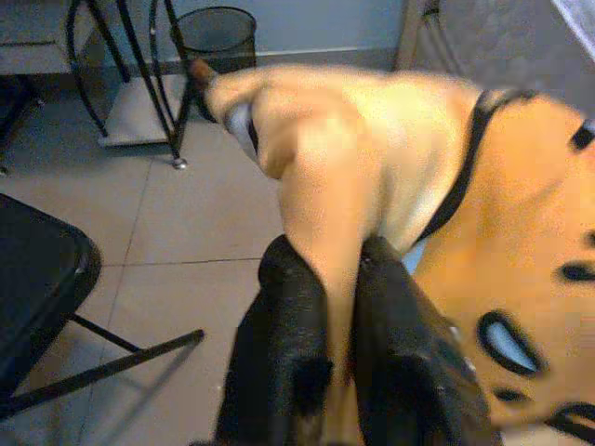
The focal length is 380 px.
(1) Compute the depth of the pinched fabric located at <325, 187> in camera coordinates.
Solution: 7.1 cm, roughly.
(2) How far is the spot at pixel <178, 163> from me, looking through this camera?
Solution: It's 102.3 cm away.
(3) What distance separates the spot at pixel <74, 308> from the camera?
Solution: Maybe 46.8 cm.
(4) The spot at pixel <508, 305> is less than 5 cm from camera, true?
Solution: No.
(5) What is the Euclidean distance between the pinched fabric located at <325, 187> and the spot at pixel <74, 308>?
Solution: Best guess: 50.4 cm.
